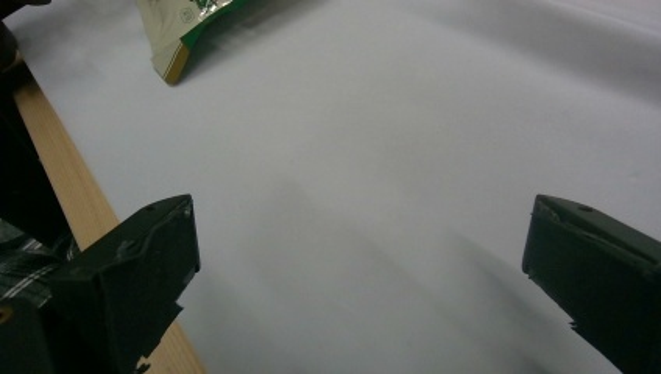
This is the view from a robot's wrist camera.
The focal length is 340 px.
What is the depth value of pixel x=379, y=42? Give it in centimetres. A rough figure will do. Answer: 19
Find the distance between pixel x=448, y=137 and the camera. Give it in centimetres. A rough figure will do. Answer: 15
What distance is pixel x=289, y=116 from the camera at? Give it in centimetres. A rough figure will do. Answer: 18
